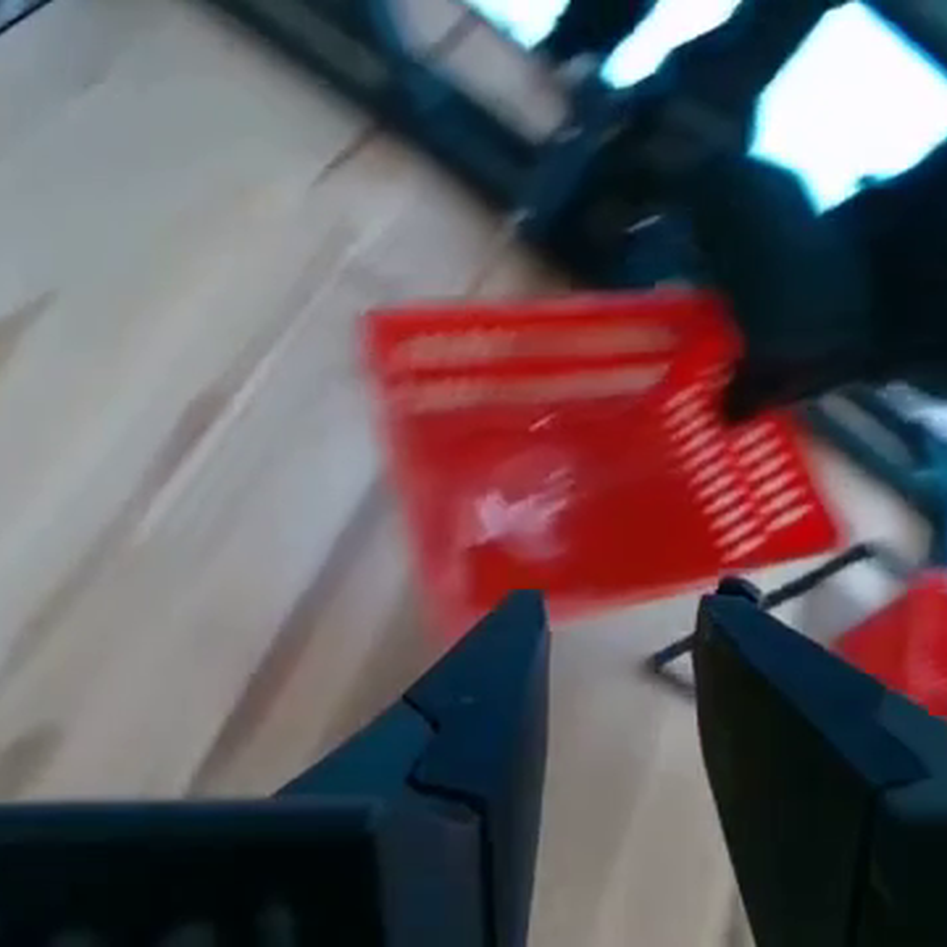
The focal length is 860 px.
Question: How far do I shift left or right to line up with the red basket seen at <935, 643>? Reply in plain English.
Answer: To line the gripper up with the red basket seen at <935, 643>, it needs to move 18.4 centimeters right.

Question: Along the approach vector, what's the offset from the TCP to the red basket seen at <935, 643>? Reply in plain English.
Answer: To be level with the red basket seen at <935, 643>, the gripper must still advance 27.1 centimeters.

